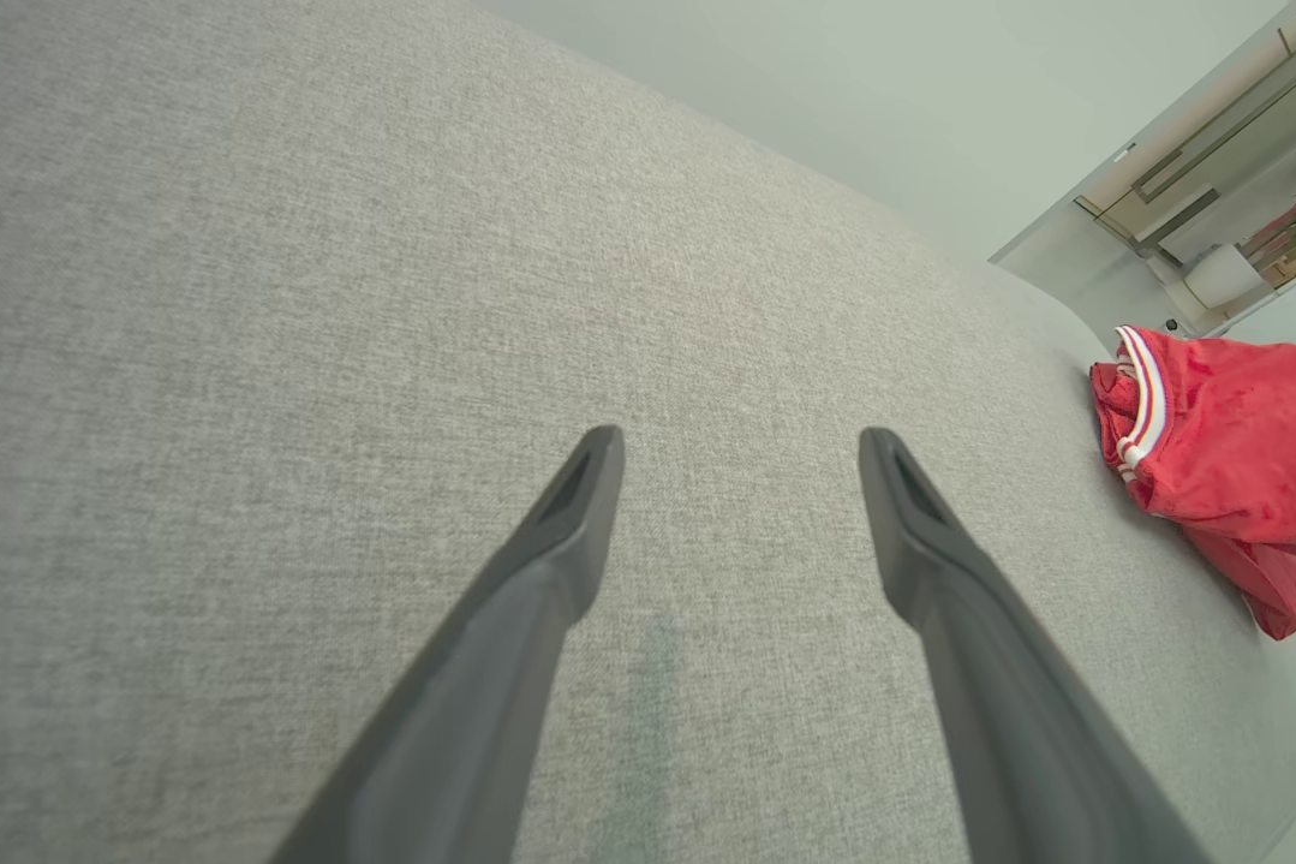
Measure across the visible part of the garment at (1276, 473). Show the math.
Physical size ≈ 20.3 cm
Opposite edges: (1260, 628), (1290, 344)
Size in pixels = √((1290 − 1260)² + (628 − 344)²) = 286 px
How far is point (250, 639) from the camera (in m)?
0.10
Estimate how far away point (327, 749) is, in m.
0.10
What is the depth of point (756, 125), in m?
0.66
